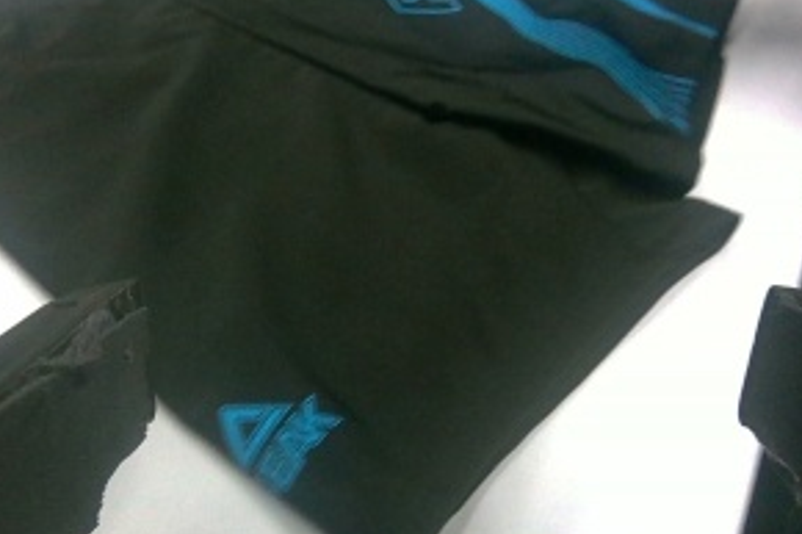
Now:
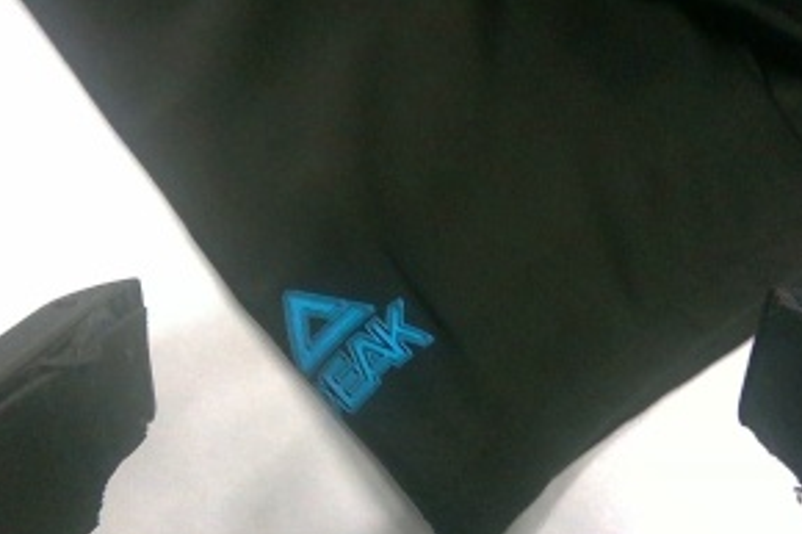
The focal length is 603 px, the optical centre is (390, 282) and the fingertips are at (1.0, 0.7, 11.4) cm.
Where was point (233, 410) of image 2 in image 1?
[187, 512]
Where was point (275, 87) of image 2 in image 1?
[186, 245]
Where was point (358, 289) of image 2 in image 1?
[277, 393]
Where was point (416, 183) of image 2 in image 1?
[311, 302]
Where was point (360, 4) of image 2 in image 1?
[245, 167]
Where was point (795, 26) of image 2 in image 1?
[580, 132]
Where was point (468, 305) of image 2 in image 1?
[366, 388]
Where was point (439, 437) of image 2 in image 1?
[358, 495]
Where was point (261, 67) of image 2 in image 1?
[172, 231]
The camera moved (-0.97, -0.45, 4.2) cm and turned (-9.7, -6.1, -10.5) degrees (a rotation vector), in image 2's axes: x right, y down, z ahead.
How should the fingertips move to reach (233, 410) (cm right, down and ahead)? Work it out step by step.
In image 1: (187, 512)
Lens distortion: small
Without the rotation = (187, 512) rotated by (9.7, 6.1, 10.5) degrees = (237, 365)
Shift in y = 365 - 410 = -45 px
Pixels from centre = 365 - 282 = 83 px
Depth = (focal length * move down - pixels from centre * move ahead) / shift = (603 * (-0.45) - 83 * 4.2) / (-45) = (-271.35 - 348.6) / (-45) = -619.95 / (-45) = 13.8 cm
Right of the camera = (x - centre x) * depth / focal length = (233 - 390) * 13.8 / 603 = -3.6 cm
Down from the camera = (y - centre y) * depth / focal length = (410 - 282) * 13.8 / 603 = 2.9 cm
Offset = (right, down, depth) - fingertips = (-3.6, 2.9, 13.8) - (1.0, 0.7, 11.4) = (-4.6, 2.2, 2.4) cm
If I closed now, would that point be between the fingertips? no
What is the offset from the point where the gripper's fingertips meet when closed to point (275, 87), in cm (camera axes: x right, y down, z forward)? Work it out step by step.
In image 1: (186, 245)
Lens distortion: small
Without the rotation = (186, 245) rotated by (9.7, 6.1, 10.5) degrees = (270, 112)
Shift in y = 112 - 87 = 25 px
Pixels from centre = 112 - 282 = -170 px
Depth = (focal length * move down - pixels from centre * move ahead) / shift = (603 * (-0.45) - (-170) * 4.2) / 25 = (-271.35 - (-714)) / 25 = 442.65 / 25 = 17.7 cm
Right of the camera = (x - centre x) * depth / focal length = (275 - 390) * 17.7 / 603 = -3.4 cm
Down from the camera = (y - centre y) * depth / focal length = (87 - 282) * 17.7 / 603 = -5.7 cm
Offset = (right, down, depth) - fingertips = (-3.4, -5.7, 17.7) - (1.0, 0.7, 11.4) = (-4.4, -6.4, 6.3) cm
If I closed now, would that point be between the fingertips? no
